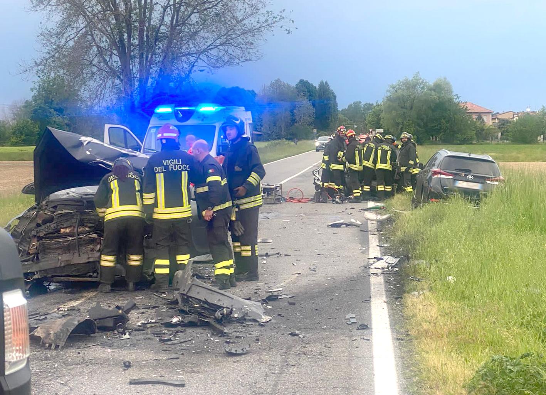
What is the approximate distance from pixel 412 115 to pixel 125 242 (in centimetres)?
5695

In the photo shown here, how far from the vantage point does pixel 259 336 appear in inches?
206

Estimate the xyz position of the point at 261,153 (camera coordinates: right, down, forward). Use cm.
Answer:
(-91, -333, 4472)

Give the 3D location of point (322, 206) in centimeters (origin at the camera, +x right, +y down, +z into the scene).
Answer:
(126, 24, 1497)

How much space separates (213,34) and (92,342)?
55.1 feet

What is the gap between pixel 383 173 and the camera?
15.7m

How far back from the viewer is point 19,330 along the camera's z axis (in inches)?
90.3

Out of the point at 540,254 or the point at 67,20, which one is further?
the point at 67,20

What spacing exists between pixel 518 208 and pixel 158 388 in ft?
25.2

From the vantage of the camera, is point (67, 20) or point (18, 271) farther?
point (67, 20)

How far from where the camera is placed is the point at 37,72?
19.6 m

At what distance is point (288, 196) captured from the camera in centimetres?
1692

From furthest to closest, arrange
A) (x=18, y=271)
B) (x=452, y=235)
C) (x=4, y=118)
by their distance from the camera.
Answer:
1. (x=4, y=118)
2. (x=452, y=235)
3. (x=18, y=271)

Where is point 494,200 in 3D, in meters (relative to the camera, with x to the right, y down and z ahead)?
(3.99, 0.05, 10.62)

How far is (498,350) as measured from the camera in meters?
4.57

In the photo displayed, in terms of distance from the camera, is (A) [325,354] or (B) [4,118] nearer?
(A) [325,354]

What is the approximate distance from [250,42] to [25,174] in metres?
18.0

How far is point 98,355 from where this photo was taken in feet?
15.7

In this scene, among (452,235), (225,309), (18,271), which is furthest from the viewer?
(452,235)

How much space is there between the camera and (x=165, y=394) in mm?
4008

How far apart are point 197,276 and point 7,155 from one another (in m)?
47.3

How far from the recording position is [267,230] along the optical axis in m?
11.4

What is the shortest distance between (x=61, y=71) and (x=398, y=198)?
12099 mm
